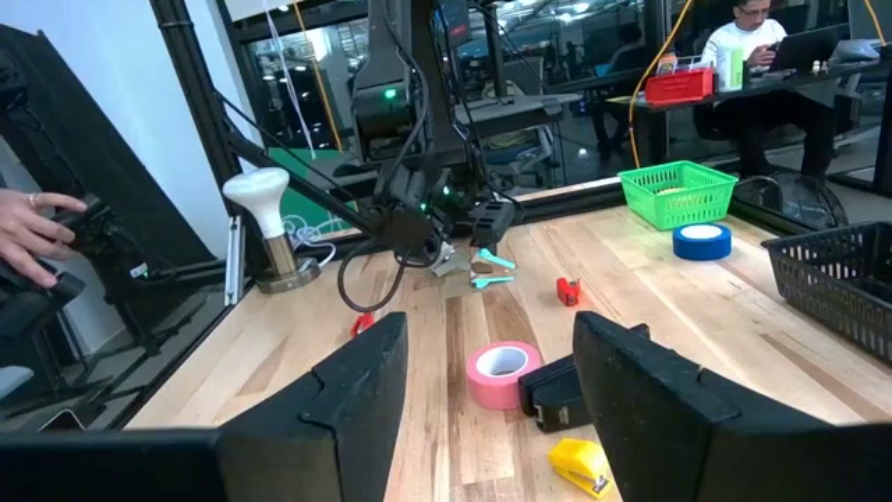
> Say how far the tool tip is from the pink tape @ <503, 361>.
approximately 274 mm
